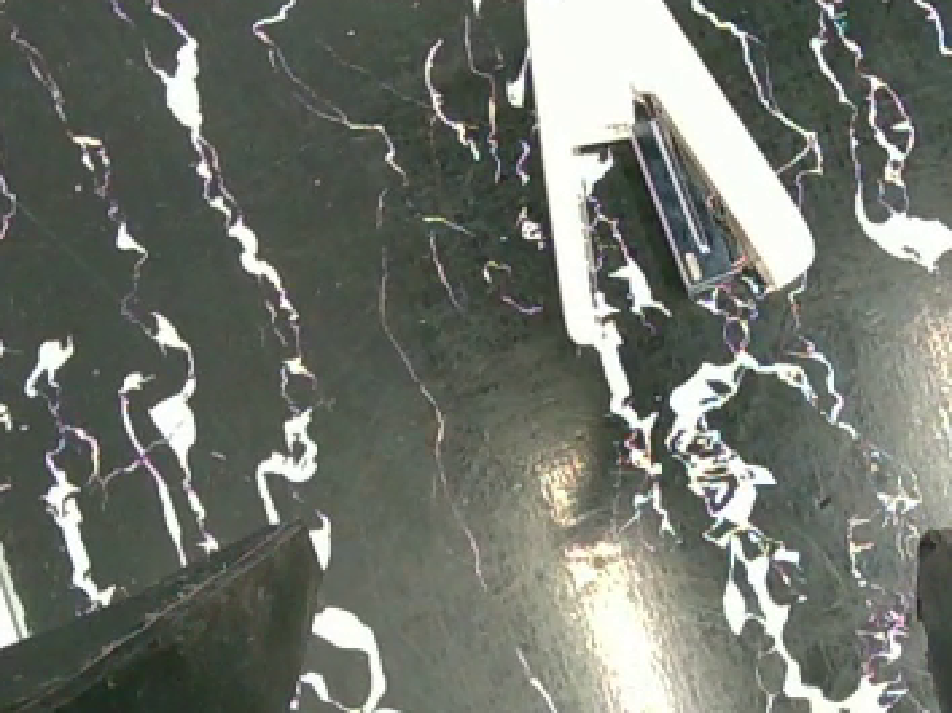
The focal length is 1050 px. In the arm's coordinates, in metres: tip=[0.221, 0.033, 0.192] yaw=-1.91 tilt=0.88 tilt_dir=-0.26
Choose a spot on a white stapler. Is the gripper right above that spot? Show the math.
White stapler: at (622, 73)
Spot straight below the gripper: (671, 491)
Error right in the image: about -0.014 m
Error up in the image: about 0.122 m
Image right, in the arm's axes = (cos(yaw), sin(yaw)) = (cos(-1.91), sin(-1.91)) = (-0.333, -0.943)
Image up, in the arm's axes = (-sin(yaw), cos(yaw)) = (0.943, -0.333)
Move = error right * image right + error up * image up = -0.014 * (-0.333, -0.943) + 0.122 * (0.943, -0.333) = (0.120, -0.027) m
New position = tip + move = (0.221, 0.033) + (0.120, -0.027) = (0.341, 0.006) m
Length of the move = sqrt(0.120^2 + (-0.027)^2) = 0.123 m
Lined up (within 0.02 m)? 0.123 >= 0.02, so no
